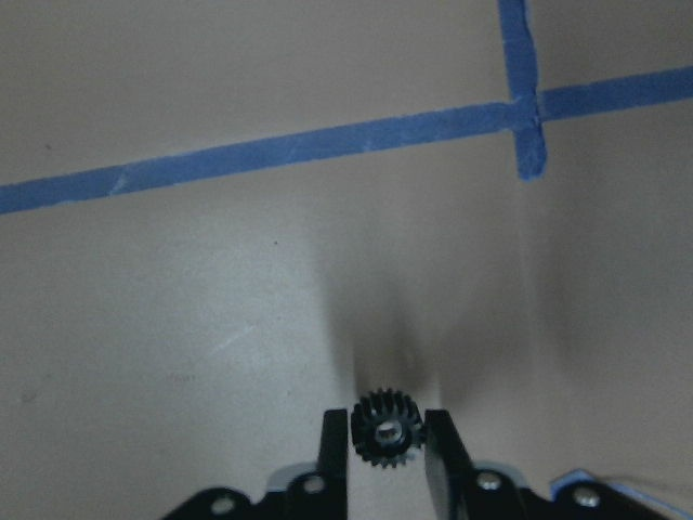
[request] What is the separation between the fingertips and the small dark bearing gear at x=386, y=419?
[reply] About 1.8 centimeters straight-line.
